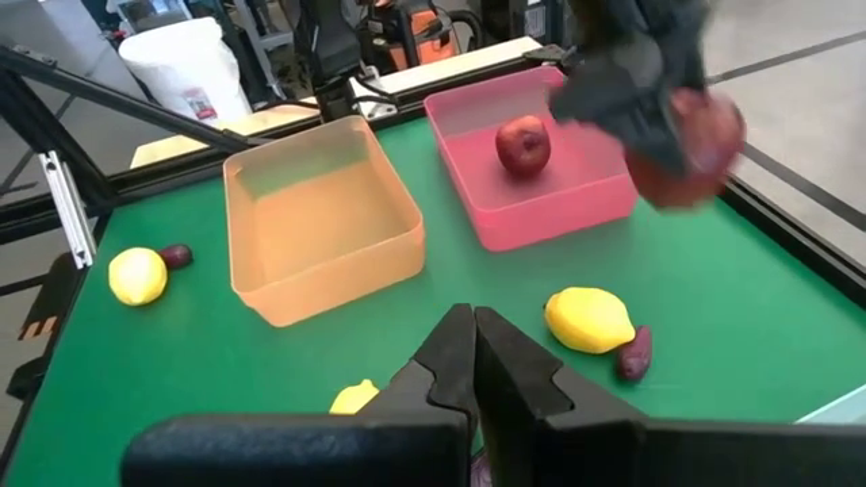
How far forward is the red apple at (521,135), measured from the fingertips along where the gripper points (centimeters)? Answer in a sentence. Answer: Projected onto the approach axis, the distance from the fingertips to the red apple at (521,135) comes to 43 cm.
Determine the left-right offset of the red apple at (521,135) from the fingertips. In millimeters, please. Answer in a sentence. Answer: The left/right gap between the gripper fingers and the red apple at (521,135) measures 89 mm right.
